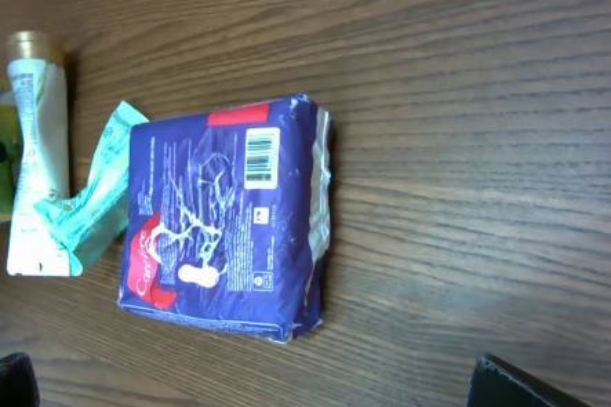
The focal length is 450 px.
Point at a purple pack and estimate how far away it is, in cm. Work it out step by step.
Location: (228, 237)
Opposite edges: (220, 330), (235, 108)
Apparent size = sqrt((235 - 220)^2 + (330 - 108)^2) = 223 px
Real size: about 12.2 cm
Depth = focal length * real size / apparent size = 450 * 12.2 / 223 = 24.6 cm
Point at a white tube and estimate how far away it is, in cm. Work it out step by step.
Location: (37, 255)
Opposite edges: (38, 33), (38, 275)
Apparent size = 275 - 33 = 242 px
Real size: about 20.8 cm
Depth = focal length * real size / apparent size = 450 * 20.8 / 242 = 38.7 cm
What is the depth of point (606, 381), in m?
0.20
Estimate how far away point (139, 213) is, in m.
0.28
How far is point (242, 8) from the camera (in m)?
0.34
